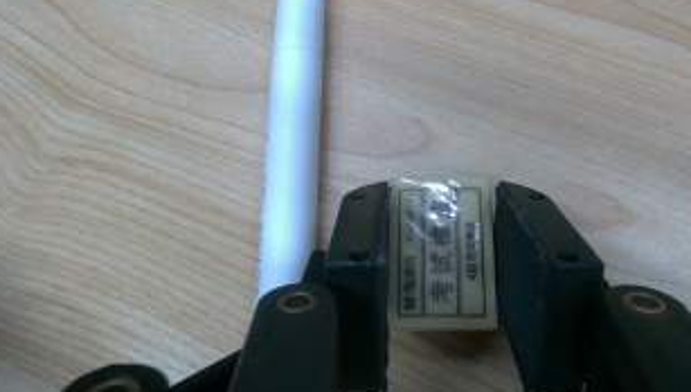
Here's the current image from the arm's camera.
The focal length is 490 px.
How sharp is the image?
It is a little soft and grainy, though the larger print can still be made out.
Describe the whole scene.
A black two-jaw gripper reaches in from the bottom of the photo, with a small cream eraser between its jaws. The eraser has a label with dark Chinese characters. To the left, a white pen-like stick lies on a light wood-grain surface.
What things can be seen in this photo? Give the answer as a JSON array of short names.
["black gripper", "cream eraser with a printed label", "white pen-like stick", "light wood-grain surface"]
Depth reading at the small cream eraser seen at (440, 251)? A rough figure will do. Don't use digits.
ninety millimetres
